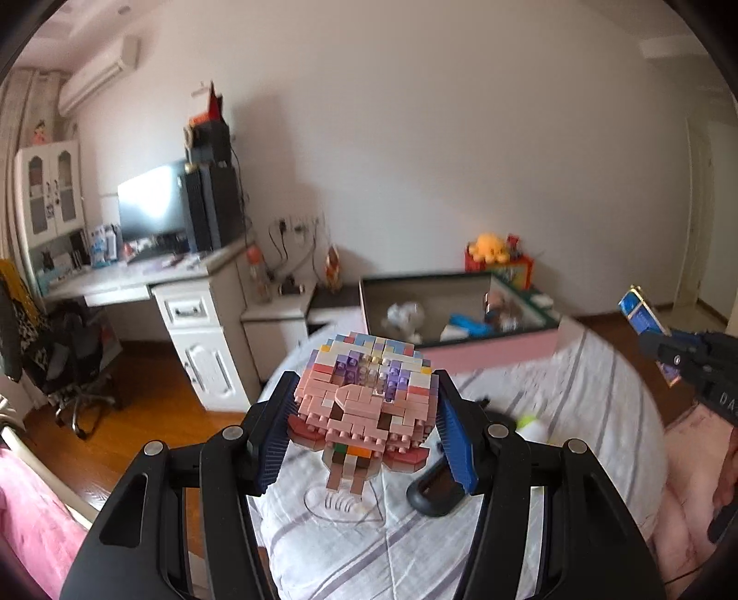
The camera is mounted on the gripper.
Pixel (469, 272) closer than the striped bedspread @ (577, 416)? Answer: Nope.
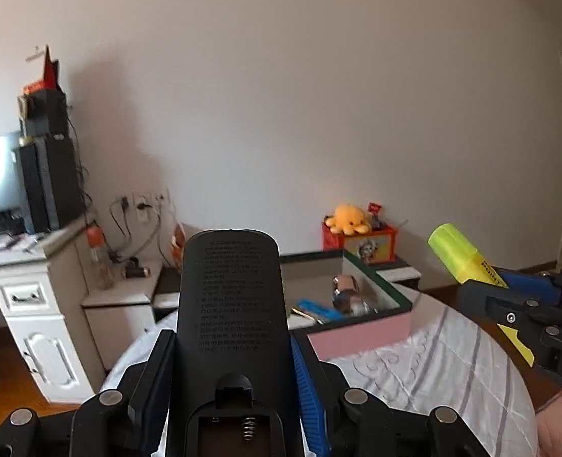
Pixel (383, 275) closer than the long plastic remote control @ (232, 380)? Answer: Nope.
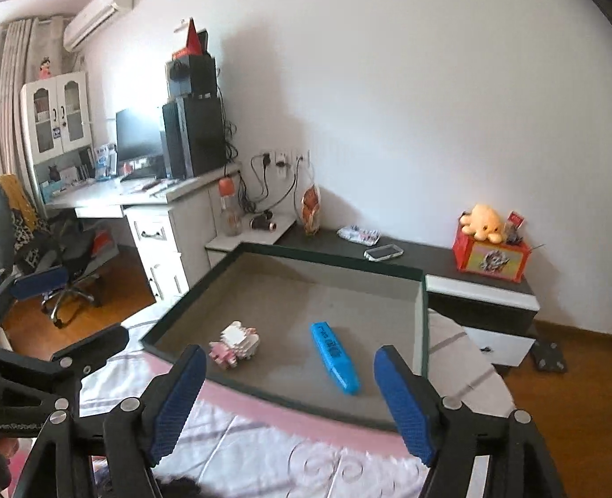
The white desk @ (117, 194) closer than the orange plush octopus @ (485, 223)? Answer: Nope.
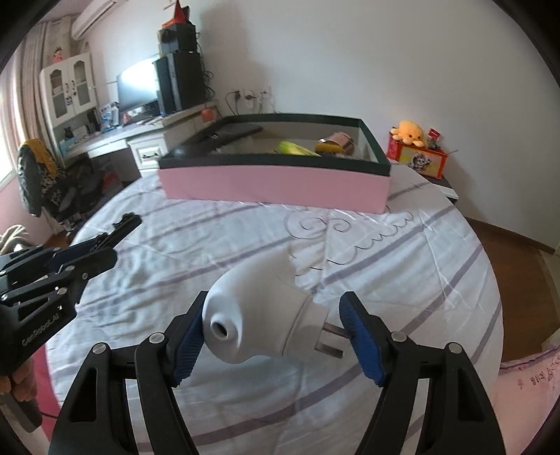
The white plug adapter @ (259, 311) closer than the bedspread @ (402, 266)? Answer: Yep.
